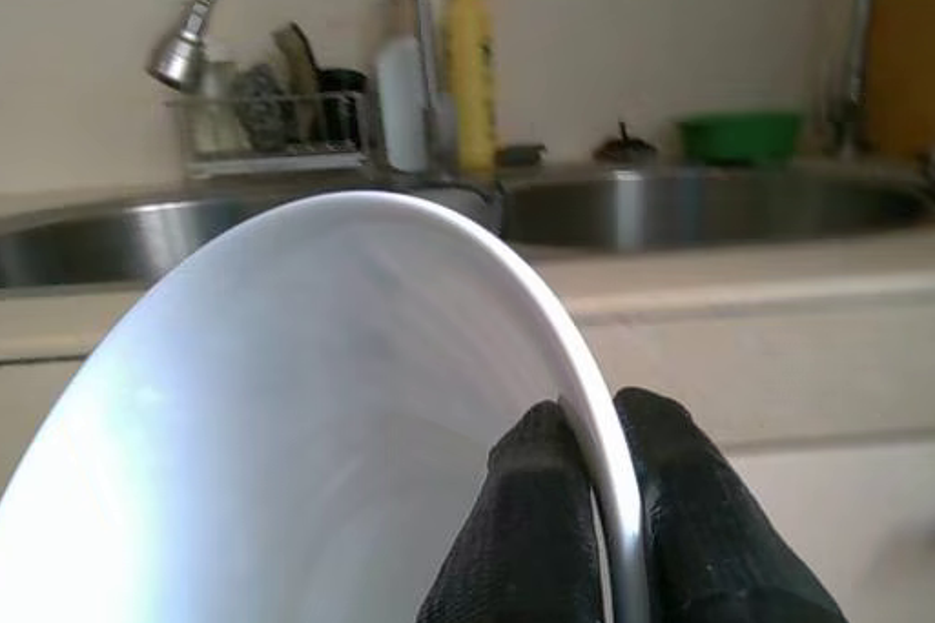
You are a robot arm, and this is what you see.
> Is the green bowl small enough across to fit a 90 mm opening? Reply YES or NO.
YES
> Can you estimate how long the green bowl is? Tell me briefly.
Around 123 mm, longest side.
